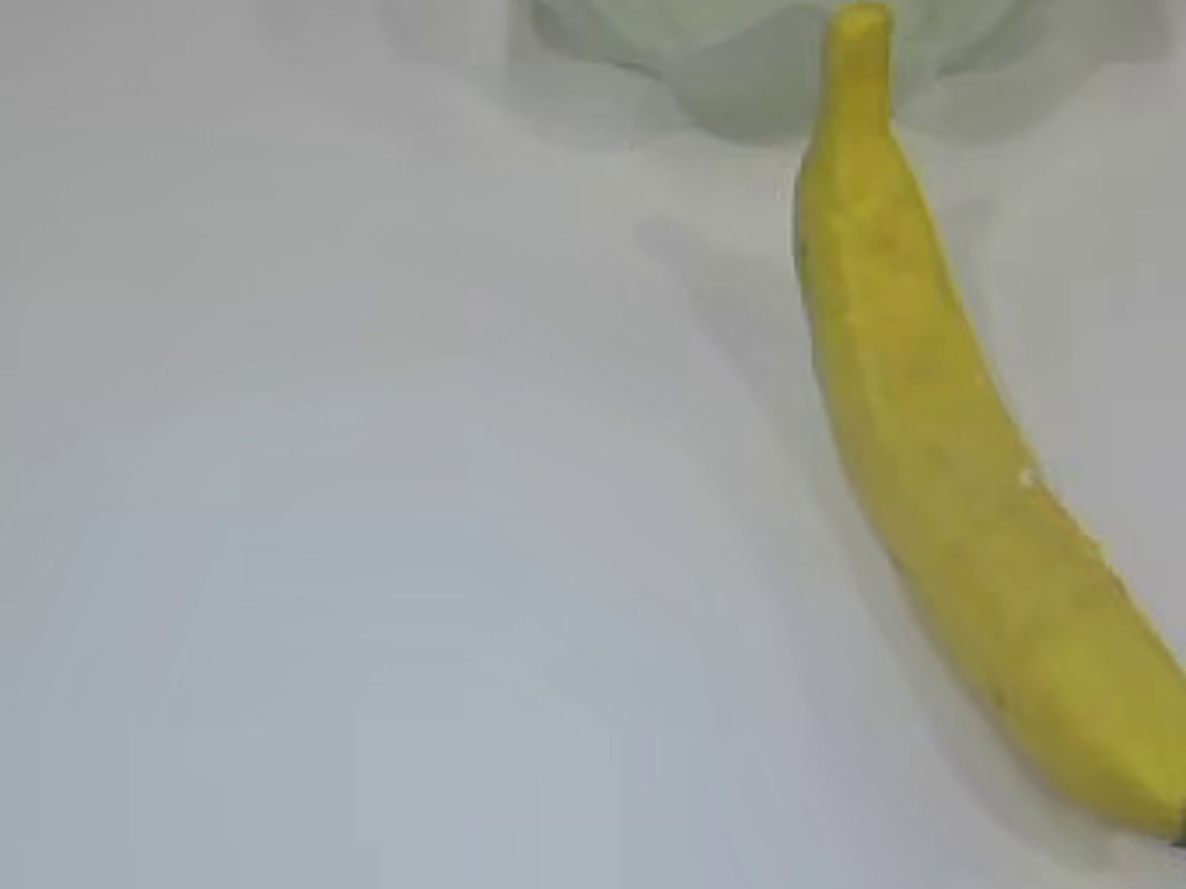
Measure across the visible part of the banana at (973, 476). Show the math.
Real span ≈ 18.2 cm
Edges: (814, 128), (1135, 832)
Span in the image = √((1135 − 814)² + (832 − 128)²) = 774 px
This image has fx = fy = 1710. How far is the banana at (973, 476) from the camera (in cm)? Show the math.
Depth = focal length × real span / span in the image = 1710 × 18.2 / 774 = 40.2 cm
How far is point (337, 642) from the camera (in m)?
0.415
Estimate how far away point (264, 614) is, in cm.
42.0
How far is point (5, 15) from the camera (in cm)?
56.4
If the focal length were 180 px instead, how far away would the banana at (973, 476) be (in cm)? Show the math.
Depth = focal length × real span / span in the image = 180 × 18.2 / 774 = 4.2 cm
